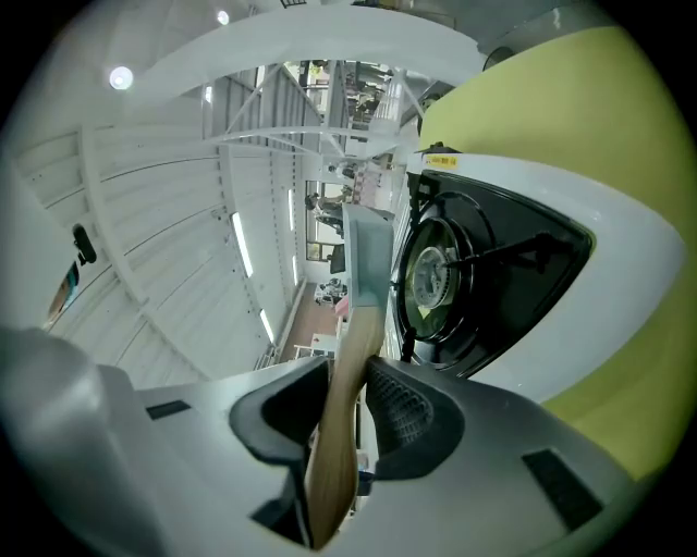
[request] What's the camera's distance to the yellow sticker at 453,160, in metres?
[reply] roughly 0.12m
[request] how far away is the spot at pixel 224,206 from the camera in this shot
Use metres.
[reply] roughly 2.21m
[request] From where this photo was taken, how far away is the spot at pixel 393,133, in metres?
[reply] roughly 0.76m
